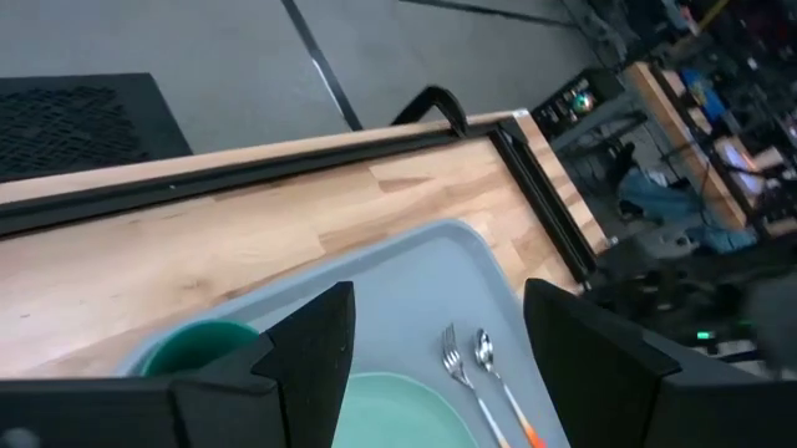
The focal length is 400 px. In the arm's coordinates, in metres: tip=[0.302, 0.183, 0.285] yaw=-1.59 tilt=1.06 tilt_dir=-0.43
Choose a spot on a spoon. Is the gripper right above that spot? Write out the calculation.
Spoon: pixel (482, 352)
Where the gripper would land: (199, 421)
Gap right in the image: about 0.301 m
Gap up in the image: about 0.100 m
Image right, in the arm's axes = (cos(yaw), sin(yaw)) = (cos(-1.59), sin(-1.59)) = (-0.019, -1.000)
Image up, in the arm's axes = (-sin(yaw), cos(yaw)) = (1.000, -0.019)
Move = gap right * image right + gap up * image up = 0.301 * (-0.019, -1.000) + 0.100 * (1.000, -0.019) = (0.094, -0.303) m
Goal = tip + move = (0.302, 0.183) + (0.094, -0.303) = (0.396, -0.120) m
Distance to move = sqrt(0.094^2 + (-0.303)^2) = 0.317 m
Lined up (within 0.02 m)? 0.317 >= 0.02, so no
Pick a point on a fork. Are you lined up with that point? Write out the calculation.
Fork: pixel (452, 360)
Where the gripper would land: (199, 421)
Gap right in the image: about 0.256 m
Gap up in the image: about 0.085 m
Image right, in the arm's axes = (cos(yaw), sin(yaw)) = (cos(-1.59), sin(-1.59)) = (-0.019, -1.000)
Image up, in the arm's axes = (-sin(yaw), cos(yaw)) = (1.000, -0.019)
Move = gap right * image right + gap up * image up = 0.256 * (-0.019, -1.000) + 0.085 * (1.000, -0.019) = (0.080, -0.258) m
Goal = tip + move = (0.302, 0.183) + (0.080, -0.258) = (0.382, -0.075) m
Distance to move = sqrt(0.080^2 + (-0.258)^2) = 0.270 m
Lined up (within 0.02 m)? 0.270 >= 0.02, so no
